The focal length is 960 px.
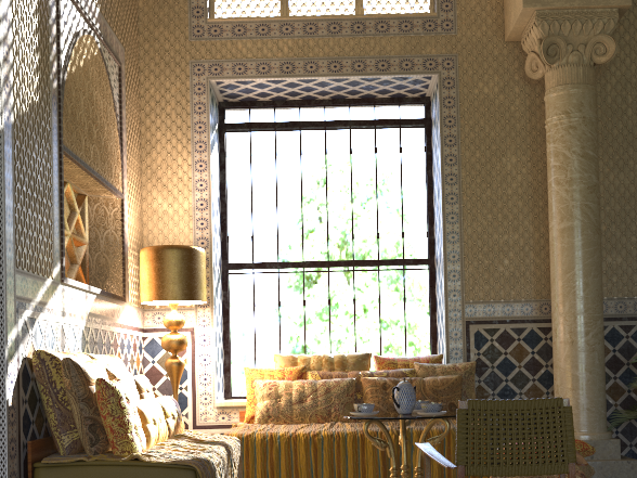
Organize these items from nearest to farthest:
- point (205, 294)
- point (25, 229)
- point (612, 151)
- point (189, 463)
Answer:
point (189, 463)
point (25, 229)
point (205, 294)
point (612, 151)

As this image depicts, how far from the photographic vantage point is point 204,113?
12.0 metres

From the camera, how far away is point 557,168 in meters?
11.0

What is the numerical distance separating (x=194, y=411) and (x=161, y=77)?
13.5ft

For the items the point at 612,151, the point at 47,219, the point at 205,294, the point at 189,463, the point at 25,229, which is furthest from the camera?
the point at 612,151

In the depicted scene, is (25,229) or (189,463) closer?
(189,463)

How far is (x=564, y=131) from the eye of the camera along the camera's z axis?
11.0 metres

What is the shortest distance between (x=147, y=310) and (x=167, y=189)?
1501mm

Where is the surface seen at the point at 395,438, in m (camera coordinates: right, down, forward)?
(0.83, 2.13, 10.10)

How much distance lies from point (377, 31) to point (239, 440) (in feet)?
17.7

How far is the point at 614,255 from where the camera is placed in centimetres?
1168

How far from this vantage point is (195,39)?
39.7 feet

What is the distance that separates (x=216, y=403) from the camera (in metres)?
11.5

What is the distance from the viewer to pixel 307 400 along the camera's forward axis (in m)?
10.7

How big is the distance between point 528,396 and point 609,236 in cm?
218

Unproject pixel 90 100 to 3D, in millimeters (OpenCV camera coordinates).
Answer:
(-2201, -1325, 9503)

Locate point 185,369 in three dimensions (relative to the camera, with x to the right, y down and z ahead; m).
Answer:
(-1.61, 1.58, 11.57)

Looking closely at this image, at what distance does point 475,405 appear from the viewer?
16.9ft

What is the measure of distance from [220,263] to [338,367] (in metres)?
2.31

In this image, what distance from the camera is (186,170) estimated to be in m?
11.9

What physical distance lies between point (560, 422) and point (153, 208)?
24.9 feet

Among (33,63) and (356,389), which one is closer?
(33,63)

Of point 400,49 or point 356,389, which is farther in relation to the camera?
point 400,49
